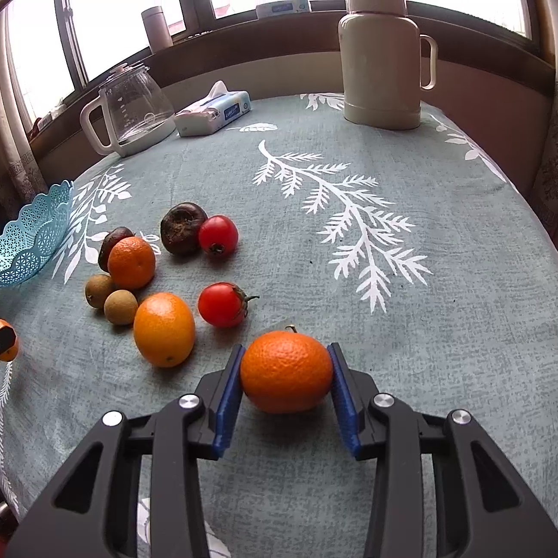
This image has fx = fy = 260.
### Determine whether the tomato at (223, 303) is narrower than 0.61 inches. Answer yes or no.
no

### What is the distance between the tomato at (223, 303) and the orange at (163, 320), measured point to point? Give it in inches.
1.3 inches

